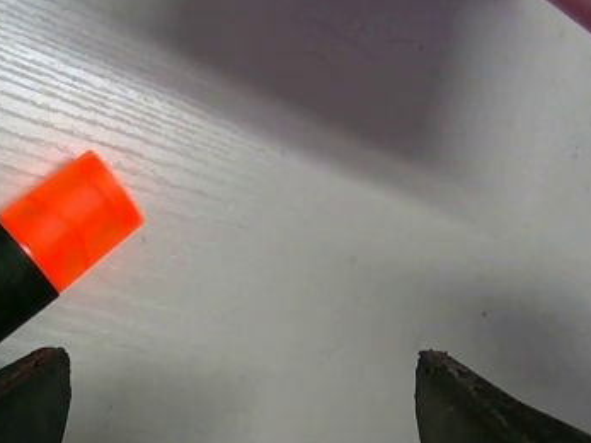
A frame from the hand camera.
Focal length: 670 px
the spot at column 269, row 130 camera range (cm): 23.0
the spot at column 259, row 401 depth estimate (cm): 23.0
the spot at column 387, row 276 z-depth (cm): 26.0
sensor-to-spot at column 409, row 384 distance (cm): 26.9
